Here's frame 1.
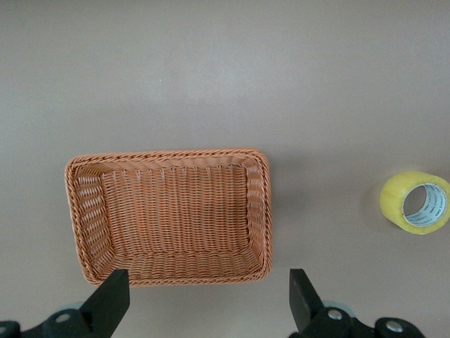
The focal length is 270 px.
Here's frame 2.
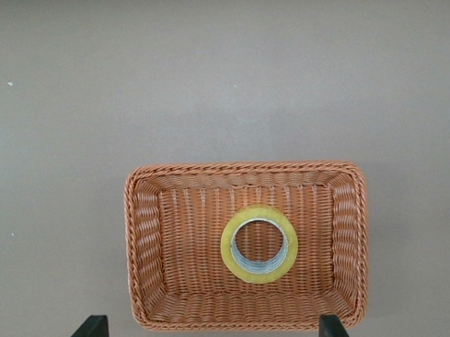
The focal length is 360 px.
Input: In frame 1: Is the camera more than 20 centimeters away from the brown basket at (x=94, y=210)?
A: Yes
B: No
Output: A: Yes
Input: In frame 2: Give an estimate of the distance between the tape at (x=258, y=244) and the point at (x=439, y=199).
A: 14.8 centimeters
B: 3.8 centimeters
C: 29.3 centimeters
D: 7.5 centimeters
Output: C: 29.3 centimeters
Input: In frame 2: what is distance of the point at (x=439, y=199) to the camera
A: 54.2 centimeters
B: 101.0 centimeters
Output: A: 54.2 centimeters
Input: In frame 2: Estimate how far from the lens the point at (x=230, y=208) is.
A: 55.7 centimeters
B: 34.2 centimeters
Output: A: 55.7 centimeters
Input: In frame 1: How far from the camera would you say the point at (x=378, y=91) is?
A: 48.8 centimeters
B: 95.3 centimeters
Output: A: 48.8 centimeters
